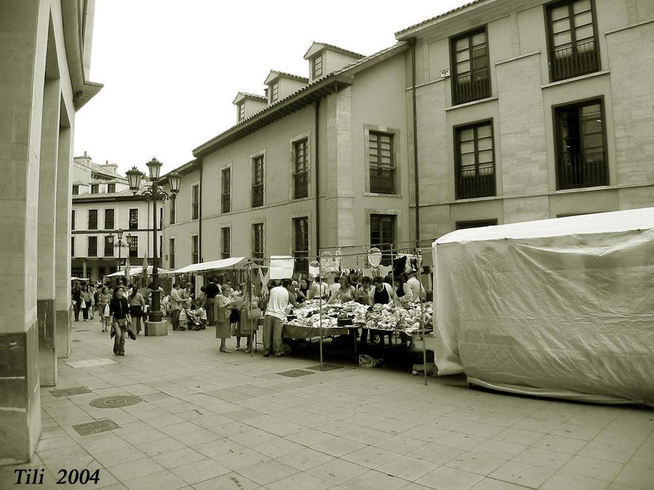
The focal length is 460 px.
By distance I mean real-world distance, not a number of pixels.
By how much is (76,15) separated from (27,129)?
4.09 meters

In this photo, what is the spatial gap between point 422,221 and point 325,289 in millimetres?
4662

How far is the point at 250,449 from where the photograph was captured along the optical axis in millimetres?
4734

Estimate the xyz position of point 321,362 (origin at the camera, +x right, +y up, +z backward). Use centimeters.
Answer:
(-11, -238, -933)

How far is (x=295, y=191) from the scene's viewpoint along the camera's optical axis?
18688 mm

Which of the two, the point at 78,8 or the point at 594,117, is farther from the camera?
the point at 594,117

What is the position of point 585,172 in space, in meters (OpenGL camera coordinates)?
(7.91, 2.23, -14.16)

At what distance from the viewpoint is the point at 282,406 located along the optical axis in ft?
20.9

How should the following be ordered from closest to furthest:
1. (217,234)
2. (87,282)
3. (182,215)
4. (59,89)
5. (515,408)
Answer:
1. (515,408)
2. (59,89)
3. (217,234)
4. (182,215)
5. (87,282)

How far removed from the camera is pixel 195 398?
695 centimetres

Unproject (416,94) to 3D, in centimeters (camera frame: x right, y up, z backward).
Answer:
(338, 570, -1753)

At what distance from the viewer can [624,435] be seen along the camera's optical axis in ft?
16.0

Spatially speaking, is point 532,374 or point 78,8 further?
point 78,8

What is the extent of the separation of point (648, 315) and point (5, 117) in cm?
763

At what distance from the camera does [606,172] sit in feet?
45.3

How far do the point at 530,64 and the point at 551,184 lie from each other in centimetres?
398

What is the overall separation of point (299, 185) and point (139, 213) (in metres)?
34.7

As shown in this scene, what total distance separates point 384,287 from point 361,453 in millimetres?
6607

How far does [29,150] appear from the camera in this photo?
4730mm

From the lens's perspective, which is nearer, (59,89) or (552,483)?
(552,483)

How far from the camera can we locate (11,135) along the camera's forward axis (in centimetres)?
465

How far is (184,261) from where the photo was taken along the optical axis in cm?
2825

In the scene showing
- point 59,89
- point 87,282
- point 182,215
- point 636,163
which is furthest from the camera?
point 87,282
